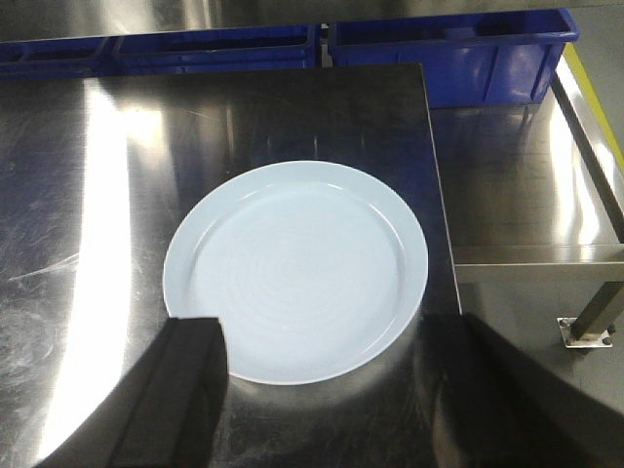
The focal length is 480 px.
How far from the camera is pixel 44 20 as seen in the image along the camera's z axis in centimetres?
48.8

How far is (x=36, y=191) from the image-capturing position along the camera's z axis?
429mm

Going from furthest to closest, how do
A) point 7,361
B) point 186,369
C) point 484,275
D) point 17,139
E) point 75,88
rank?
point 484,275, point 75,88, point 17,139, point 7,361, point 186,369

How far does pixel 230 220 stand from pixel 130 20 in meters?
0.255

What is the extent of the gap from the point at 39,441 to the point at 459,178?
2.752 feet

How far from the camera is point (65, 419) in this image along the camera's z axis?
0.296 m

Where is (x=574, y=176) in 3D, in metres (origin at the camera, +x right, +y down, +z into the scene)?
(0.499, -0.078, 0.929)

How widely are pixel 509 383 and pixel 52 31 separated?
1.829 feet

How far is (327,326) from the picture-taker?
320 mm

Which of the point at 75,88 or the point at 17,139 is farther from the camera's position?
the point at 75,88

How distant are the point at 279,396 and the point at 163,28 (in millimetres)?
388

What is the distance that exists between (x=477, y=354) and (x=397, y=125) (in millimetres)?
374

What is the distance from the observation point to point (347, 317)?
323mm

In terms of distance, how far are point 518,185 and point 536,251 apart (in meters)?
0.163

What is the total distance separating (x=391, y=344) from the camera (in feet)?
1.020

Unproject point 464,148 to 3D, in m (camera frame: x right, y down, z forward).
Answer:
(0.319, -0.145, 1.020)

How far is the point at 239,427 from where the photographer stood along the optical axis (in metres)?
0.287

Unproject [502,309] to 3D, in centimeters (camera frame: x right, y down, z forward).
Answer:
(46.3, 22.5, 118.6)

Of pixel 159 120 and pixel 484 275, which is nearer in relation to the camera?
pixel 159 120

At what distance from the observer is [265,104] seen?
1.584 ft

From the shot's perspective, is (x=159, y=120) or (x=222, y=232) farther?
(x=159, y=120)

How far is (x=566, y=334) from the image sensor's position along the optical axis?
1083 mm

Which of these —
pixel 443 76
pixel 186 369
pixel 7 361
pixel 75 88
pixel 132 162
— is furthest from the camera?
pixel 443 76
